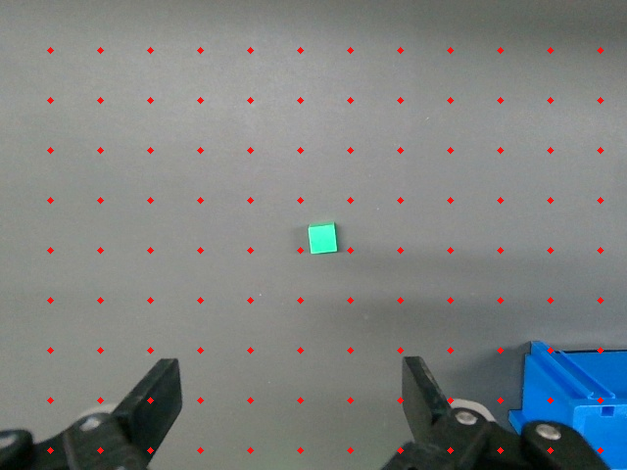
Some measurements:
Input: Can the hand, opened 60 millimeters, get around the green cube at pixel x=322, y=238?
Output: yes
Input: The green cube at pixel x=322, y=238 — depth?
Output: 510 millimeters
